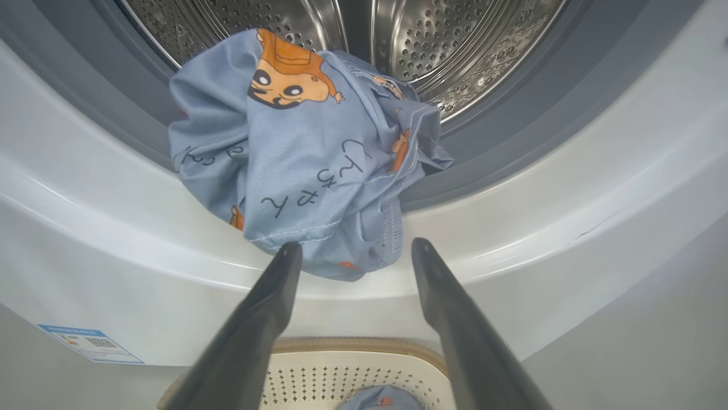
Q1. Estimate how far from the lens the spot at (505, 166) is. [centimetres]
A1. 15.3 centimeters.

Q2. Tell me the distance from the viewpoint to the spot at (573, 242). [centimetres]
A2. 18.2 centimeters.

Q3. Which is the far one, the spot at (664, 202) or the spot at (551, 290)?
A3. The spot at (551, 290).

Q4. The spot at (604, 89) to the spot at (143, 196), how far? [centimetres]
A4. 25.1 centimeters.

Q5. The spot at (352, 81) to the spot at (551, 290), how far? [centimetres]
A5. 21.5 centimeters.

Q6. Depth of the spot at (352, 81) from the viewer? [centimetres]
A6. 14.2 centimeters.

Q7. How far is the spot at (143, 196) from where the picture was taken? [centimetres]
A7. 16.7 centimeters.

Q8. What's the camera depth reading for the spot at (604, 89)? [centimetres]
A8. 12.5 centimeters.

